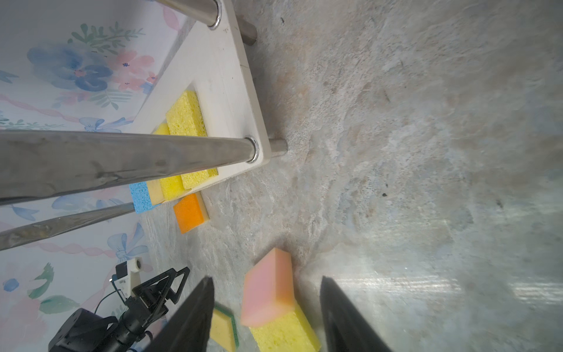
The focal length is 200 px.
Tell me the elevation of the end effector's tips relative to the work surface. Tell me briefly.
The drop is 170 mm.

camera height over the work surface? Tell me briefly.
It's 232 mm up.

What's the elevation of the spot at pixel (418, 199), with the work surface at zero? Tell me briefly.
Its height is 0 mm.

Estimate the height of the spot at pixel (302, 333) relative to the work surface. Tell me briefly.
Its height is 35 mm.

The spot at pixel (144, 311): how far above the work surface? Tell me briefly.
Its height is 136 mm.

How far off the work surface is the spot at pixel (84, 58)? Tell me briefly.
It's 129 mm up.

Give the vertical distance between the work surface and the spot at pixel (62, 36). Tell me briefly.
Its height is 163 mm.

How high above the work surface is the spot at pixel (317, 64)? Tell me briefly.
Its height is 0 mm.

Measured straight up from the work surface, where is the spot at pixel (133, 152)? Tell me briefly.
Its height is 188 mm.

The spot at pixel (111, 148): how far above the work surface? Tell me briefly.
It's 199 mm up.

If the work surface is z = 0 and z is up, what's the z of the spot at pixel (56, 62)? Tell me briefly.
It's 172 mm up.

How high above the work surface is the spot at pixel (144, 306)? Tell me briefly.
It's 135 mm up.

